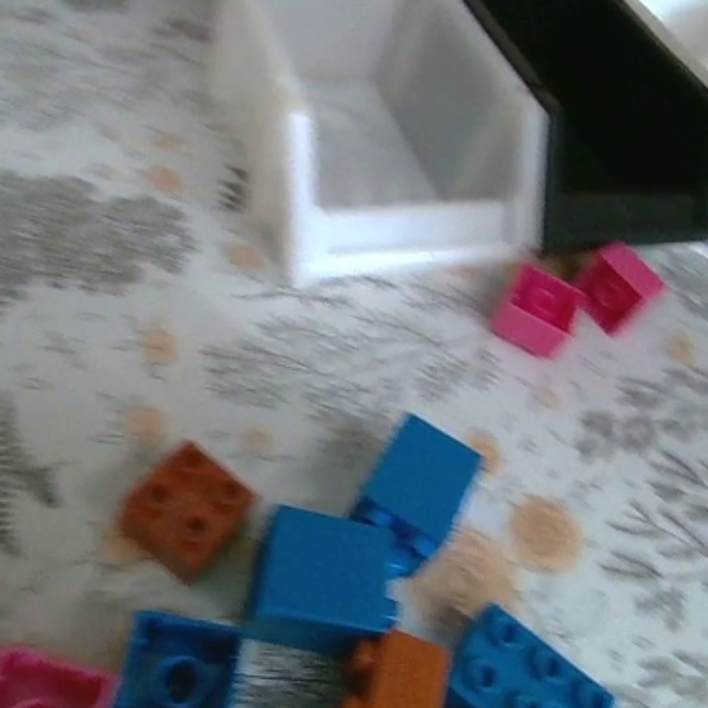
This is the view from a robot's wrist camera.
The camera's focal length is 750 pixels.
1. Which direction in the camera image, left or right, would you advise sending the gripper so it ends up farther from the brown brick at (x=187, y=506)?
right
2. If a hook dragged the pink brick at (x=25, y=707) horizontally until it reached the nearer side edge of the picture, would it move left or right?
left
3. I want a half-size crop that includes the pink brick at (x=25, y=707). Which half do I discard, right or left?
right
